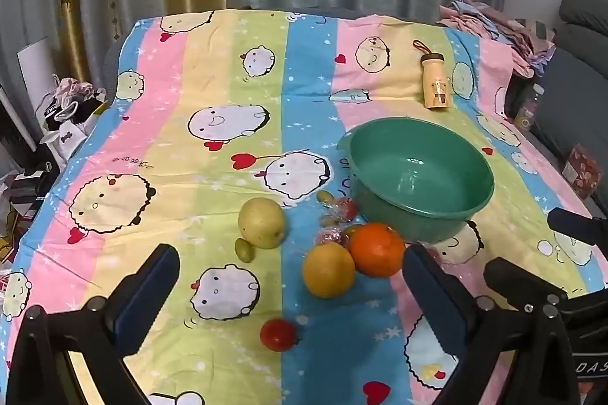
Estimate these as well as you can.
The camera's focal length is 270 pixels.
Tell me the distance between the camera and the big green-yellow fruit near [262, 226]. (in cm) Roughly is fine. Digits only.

28

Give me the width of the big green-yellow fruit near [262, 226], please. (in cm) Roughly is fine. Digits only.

5

